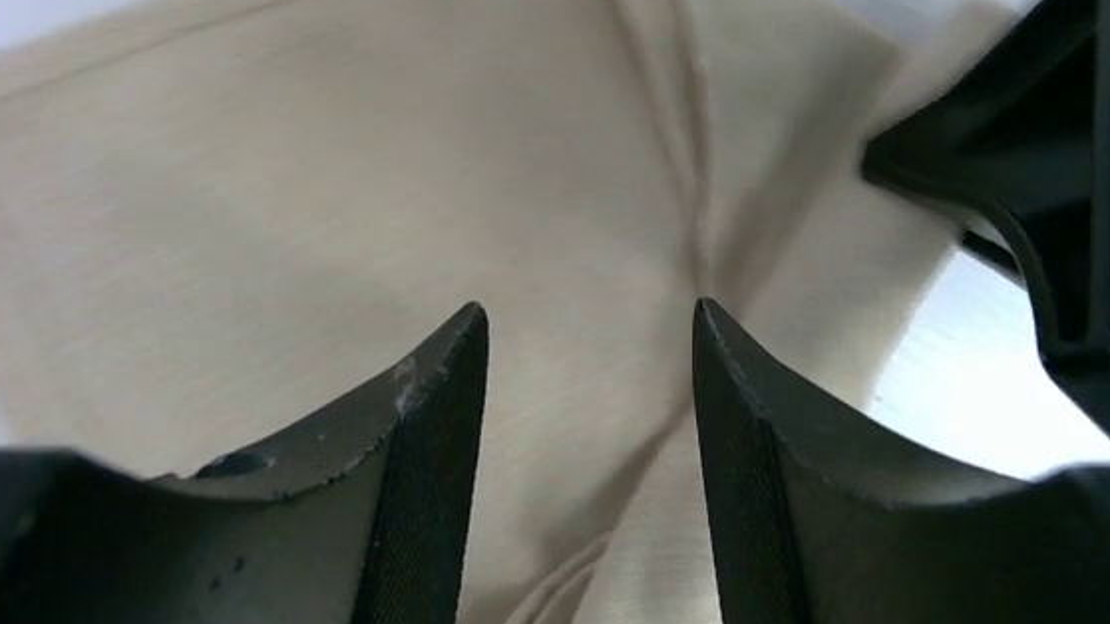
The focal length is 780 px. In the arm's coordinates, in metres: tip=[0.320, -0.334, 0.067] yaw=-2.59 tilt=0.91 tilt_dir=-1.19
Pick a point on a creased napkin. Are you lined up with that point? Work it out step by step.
Creased napkin: pixel (321, 171)
Going straight down, the gripper lands at: (538, 289)
Offset right in the picture ≈ -0.055 m
Offset up in the picture ≈ 0.030 m
Picture right, in the arm's axes = (cos(yaw), sin(yaw)) = (cos(-2.59), sin(-2.59)) = (-0.852, -0.524)
Picture up, in the arm's axes = (-sin(yaw), cos(yaw)) = (0.524, -0.852)
Move = offset right × picture right + offset up × picture up = -0.055 × (-0.852, -0.524) + 0.030 × (0.524, -0.852) = (0.063, 0.003) m
Target = tip + move = (0.320, -0.334) + (0.063, 0.003) = (0.383, -0.331) m
Distance to move = √(0.063² + 0.003²) = 0.063 m
Lined up (within 0.02 m)? 0.063 ≥ 0.02, so no
